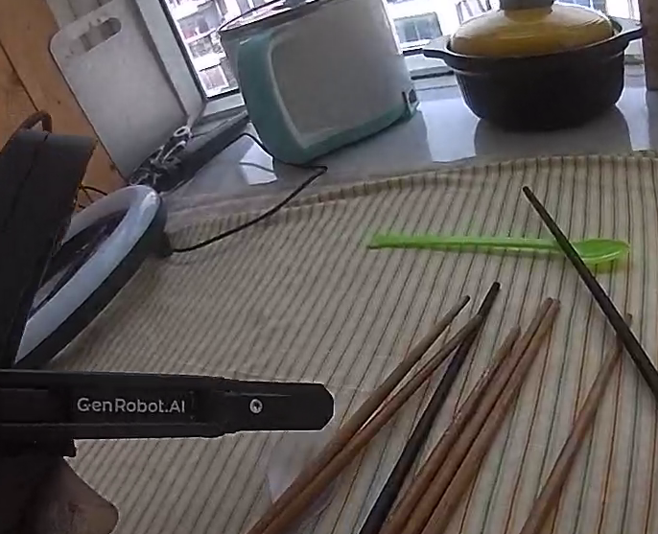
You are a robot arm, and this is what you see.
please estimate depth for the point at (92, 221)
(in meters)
0.594 m.
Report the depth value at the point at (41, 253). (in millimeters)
168 mm.
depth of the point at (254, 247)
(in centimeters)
46.2 cm.
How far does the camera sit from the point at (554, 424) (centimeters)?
23.8 cm.
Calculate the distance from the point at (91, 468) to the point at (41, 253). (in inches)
8.2 in.
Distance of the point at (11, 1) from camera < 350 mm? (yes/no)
No.
